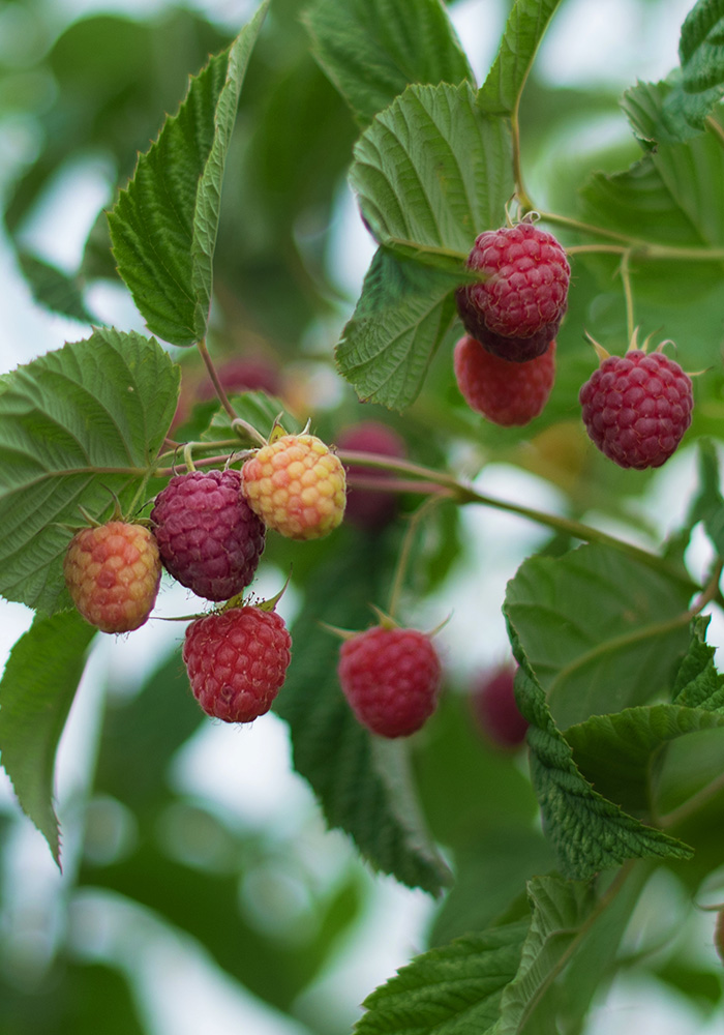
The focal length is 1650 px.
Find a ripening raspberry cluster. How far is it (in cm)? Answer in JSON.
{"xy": [213, 564], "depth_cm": 26.7}
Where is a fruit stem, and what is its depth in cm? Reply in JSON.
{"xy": [514, 508], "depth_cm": 33.2}
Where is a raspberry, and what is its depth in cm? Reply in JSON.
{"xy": [515, 292], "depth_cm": 26.6}
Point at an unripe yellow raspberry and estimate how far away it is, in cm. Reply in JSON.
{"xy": [296, 486], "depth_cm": 26.3}
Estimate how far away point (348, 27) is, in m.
0.33
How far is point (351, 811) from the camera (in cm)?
38.3
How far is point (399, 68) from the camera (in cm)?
32.4
